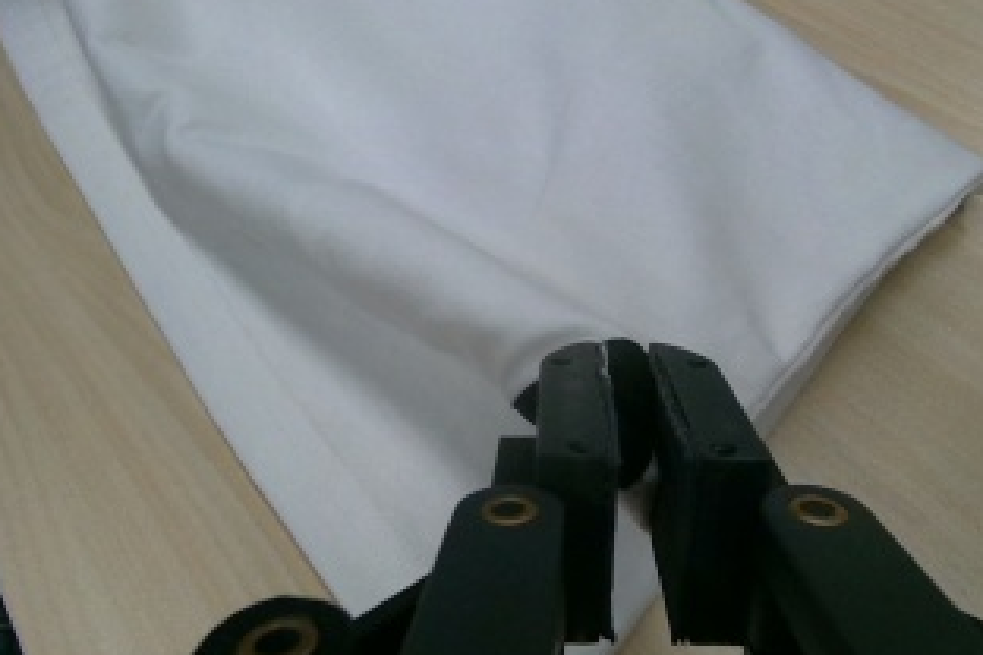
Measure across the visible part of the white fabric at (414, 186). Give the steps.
Real size ≈ 19.9 cm
Edge pixels: (150, 305), (774, 25)
Size in the image = √((774 - 150)² + (305 - 25)²) = 684 px
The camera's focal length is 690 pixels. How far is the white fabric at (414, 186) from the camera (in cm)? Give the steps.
Distance = focal length × real size / size in the image = 690 × 19.9 / 684 = 20.1 cm
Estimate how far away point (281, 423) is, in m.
0.164
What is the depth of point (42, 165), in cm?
22.0
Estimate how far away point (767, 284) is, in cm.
16.6
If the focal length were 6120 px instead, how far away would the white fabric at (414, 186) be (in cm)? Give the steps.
Distance = focal length × real size / size in the image = 6120 × 19.9 / 684 = 178.1 cm
